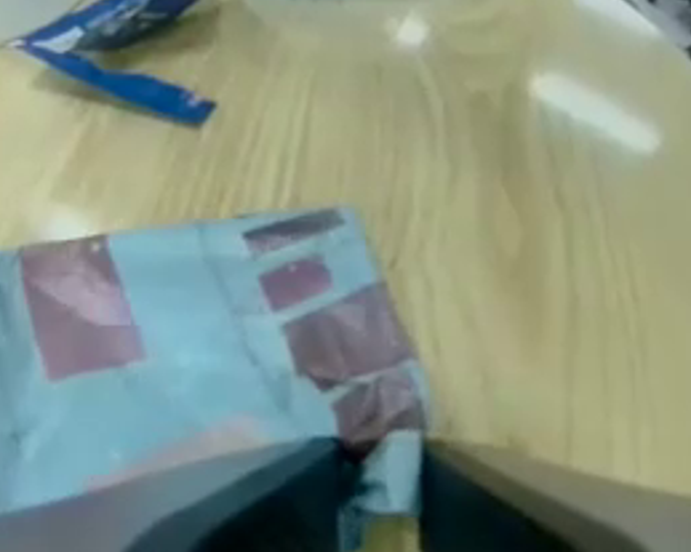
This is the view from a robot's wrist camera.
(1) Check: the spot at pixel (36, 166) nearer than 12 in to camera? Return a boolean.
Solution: true
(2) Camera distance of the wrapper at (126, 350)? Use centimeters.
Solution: 12.6 cm
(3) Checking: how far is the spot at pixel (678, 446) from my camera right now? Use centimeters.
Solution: 11.0 cm
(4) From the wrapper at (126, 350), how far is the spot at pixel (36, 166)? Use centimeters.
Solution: 10.6 cm
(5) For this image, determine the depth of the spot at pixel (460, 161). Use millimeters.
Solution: 162 mm
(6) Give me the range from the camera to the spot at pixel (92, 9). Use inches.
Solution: 7.5 in
